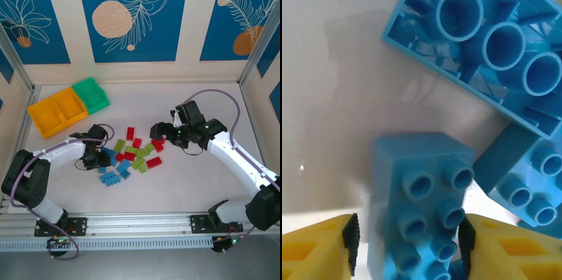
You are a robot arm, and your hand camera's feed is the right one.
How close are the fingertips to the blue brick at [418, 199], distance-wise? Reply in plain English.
The distance from the fingertips to the blue brick at [418, 199] is 30 millimeters.
